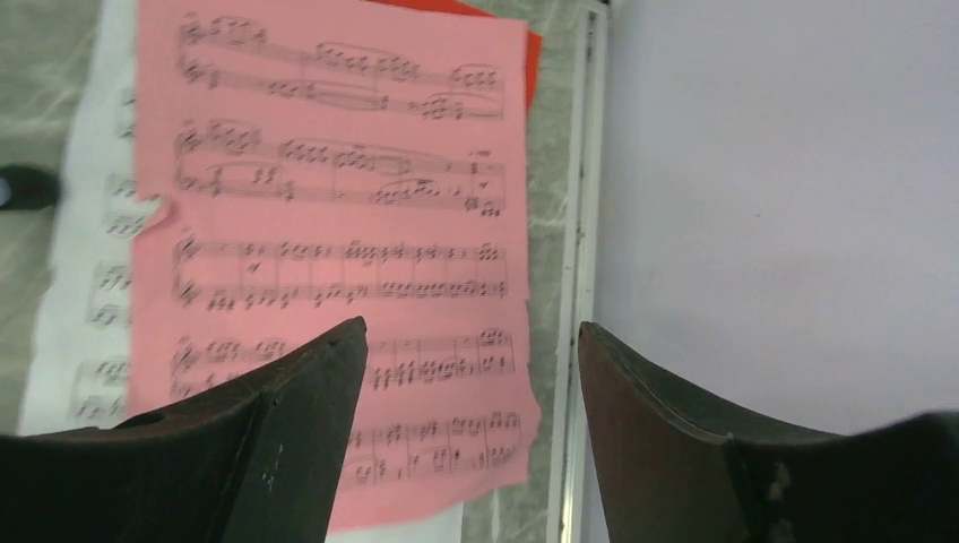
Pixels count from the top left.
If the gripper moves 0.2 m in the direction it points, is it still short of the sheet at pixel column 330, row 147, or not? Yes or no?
No

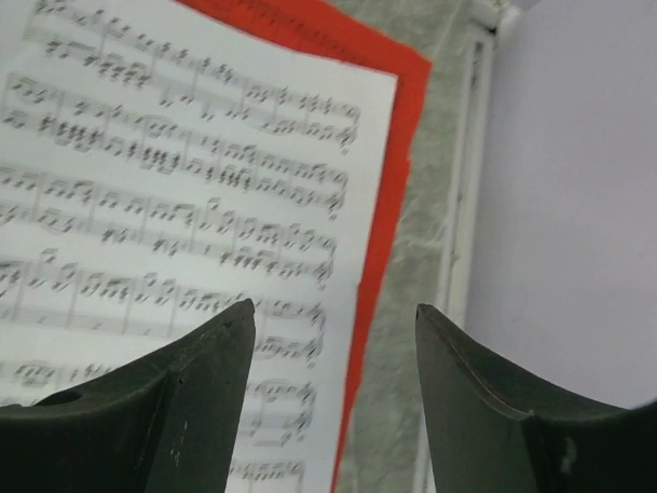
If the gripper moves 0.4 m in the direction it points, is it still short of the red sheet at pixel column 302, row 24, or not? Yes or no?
No

